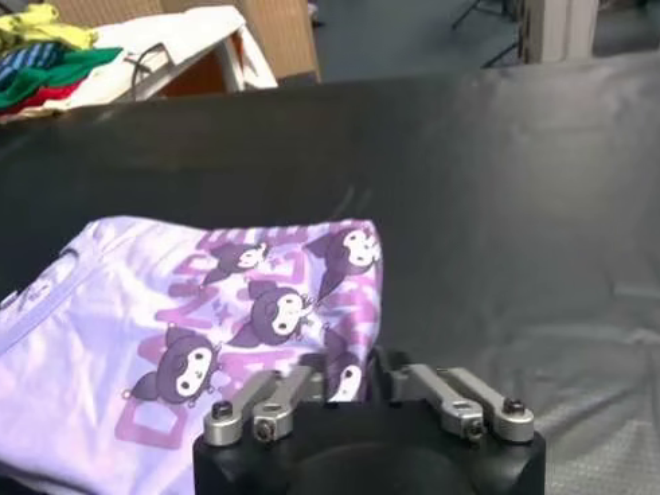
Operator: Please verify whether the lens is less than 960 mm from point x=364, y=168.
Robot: yep
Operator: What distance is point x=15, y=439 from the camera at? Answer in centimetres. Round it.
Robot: roughly 22 cm
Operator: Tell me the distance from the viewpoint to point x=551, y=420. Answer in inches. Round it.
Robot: roughly 8 in
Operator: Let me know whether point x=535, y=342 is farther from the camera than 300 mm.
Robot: nope
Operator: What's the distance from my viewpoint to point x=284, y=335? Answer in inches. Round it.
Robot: roughly 10 in
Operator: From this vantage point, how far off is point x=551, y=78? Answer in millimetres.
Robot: roughly 453 mm
